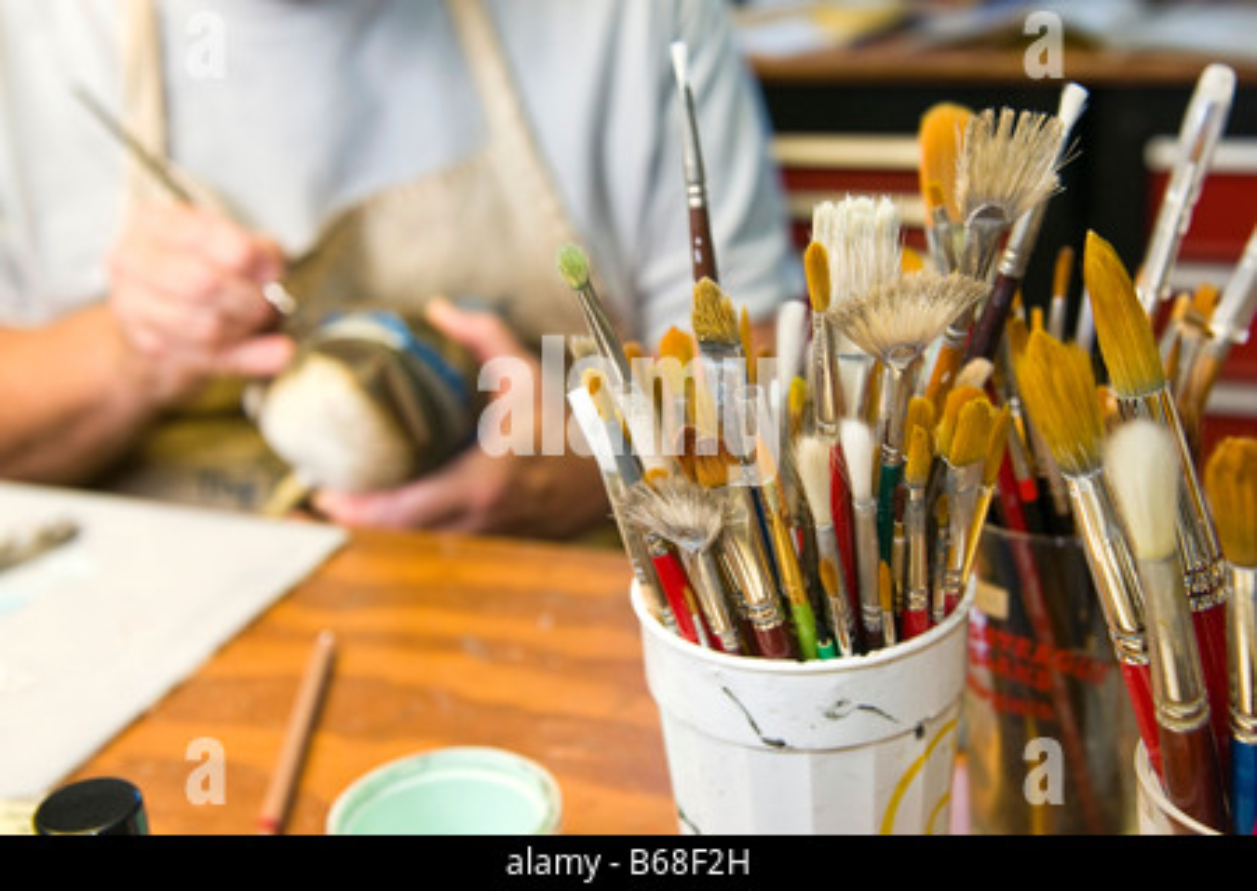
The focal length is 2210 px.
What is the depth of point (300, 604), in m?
0.963
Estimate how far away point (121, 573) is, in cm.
99.0
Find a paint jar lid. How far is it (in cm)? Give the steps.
Position in the image: (93, 808)
Opposite edges: (34, 814), (143, 805)
Apparent size = √((143 − 34)² + (814 − 805)²) = 109 px
Actual size ≈ 3.4 cm
Depth = focal length × actual size ÷ apparent size = 2210 × 3.4 ÷ 109 = 68.9 cm
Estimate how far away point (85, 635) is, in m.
0.936
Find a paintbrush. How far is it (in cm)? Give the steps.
Position in the image: (1163, 411)
Opposite edges: (1090, 233), (1224, 758)
Apparent size = √((1224 − 1090)² + (758 − 233)²) = 542 px
Actual size ≈ 14.8 cm
Depth = focal length × actual size ÷ apparent size = 2210 × 14.8 ÷ 542 = 60.3 cm
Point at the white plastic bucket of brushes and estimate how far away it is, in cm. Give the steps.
Position in the image: (811, 735)
Opposite edges: (663, 733), (956, 735)
Apparent size = √((956 − 663)² + (735 − 733)²) = 293 px
Actual size ≈ 8.8 cm
Depth = focal length × actual size ÷ apparent size = 2210 × 8.8 ÷ 293 = 66.4 cm
